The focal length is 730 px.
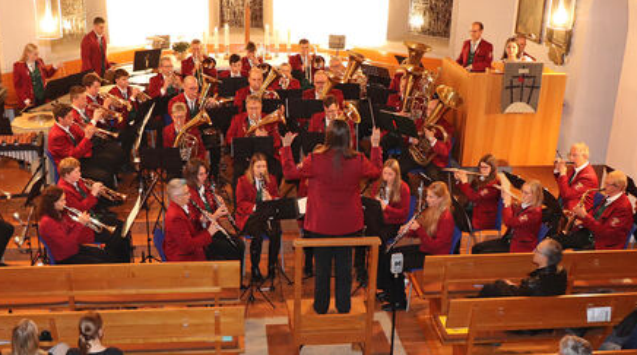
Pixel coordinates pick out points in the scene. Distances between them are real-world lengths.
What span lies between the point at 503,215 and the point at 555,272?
4.33ft

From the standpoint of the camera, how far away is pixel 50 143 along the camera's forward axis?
8.06 metres

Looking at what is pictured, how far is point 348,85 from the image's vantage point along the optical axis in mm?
9775

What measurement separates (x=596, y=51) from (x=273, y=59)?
553 cm

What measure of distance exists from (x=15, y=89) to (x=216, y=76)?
3.00 metres

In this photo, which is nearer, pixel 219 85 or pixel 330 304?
pixel 330 304

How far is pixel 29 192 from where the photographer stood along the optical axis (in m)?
6.68

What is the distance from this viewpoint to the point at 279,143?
8.68 metres

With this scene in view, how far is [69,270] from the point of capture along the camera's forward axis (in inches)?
224

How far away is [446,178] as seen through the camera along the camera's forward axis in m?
8.56

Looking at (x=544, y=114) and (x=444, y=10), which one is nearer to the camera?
(x=544, y=114)

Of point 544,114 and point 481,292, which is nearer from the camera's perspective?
point 481,292

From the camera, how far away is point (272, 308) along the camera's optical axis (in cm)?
701

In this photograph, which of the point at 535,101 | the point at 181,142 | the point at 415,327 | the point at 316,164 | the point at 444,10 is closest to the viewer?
the point at 316,164

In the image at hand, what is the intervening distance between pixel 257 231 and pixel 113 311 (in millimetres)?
1591

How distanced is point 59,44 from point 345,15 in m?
5.78

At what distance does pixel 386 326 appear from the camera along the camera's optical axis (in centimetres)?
671

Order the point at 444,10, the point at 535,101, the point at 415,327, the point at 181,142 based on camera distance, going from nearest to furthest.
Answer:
the point at 415,327 → the point at 181,142 → the point at 535,101 → the point at 444,10

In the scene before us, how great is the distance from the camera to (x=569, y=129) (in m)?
11.1

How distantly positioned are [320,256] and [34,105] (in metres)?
6.47

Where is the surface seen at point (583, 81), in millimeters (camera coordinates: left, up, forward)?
(-3771, 1370, 10787)

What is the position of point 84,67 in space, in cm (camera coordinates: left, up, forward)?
(388, 181, 1198)

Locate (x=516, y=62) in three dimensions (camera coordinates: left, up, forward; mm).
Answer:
(-2524, 1473, 9630)
